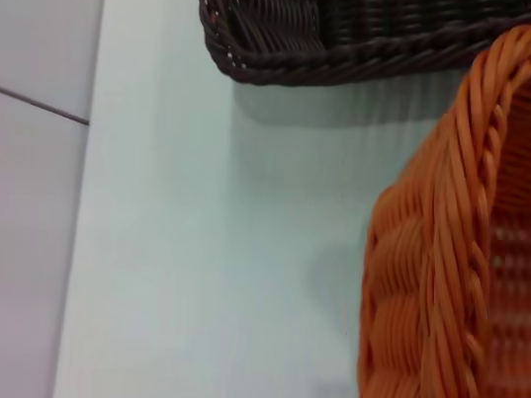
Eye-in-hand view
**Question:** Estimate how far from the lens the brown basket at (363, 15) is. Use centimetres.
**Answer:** 34.7

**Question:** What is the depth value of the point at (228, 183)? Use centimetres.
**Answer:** 39.3

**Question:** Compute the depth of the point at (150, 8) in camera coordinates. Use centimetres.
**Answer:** 45.7

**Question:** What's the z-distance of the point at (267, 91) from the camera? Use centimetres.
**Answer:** 39.0

